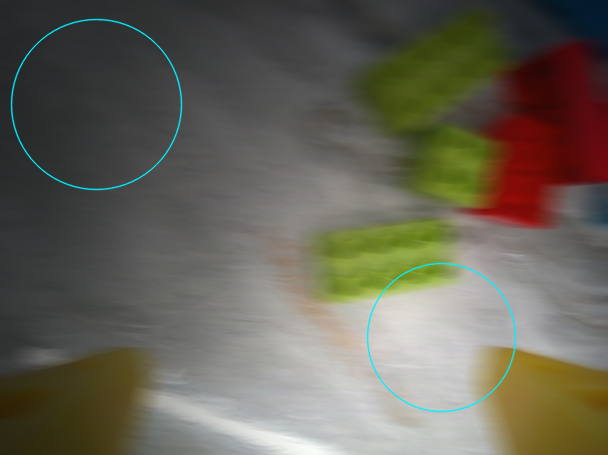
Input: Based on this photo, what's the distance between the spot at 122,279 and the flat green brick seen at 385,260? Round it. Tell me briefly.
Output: Roughly 11 cm in a straight line.
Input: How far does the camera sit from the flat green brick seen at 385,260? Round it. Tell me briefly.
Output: Maybe 17 cm.
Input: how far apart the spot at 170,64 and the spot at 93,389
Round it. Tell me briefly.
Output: Approximately 13 cm.
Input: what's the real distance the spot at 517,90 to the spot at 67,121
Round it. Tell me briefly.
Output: ~21 cm
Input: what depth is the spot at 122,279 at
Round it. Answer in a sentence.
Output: The depth is 15 cm.
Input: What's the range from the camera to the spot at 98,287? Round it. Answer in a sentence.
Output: That's 15 cm.
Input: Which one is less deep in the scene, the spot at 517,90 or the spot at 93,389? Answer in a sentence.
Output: The spot at 93,389 is the nearer one.
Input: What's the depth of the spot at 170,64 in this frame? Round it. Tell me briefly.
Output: Looks like 15 cm.
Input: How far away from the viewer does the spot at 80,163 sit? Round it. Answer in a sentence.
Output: I'd say 14 cm.
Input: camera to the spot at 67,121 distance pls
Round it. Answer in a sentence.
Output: It's 14 cm away.
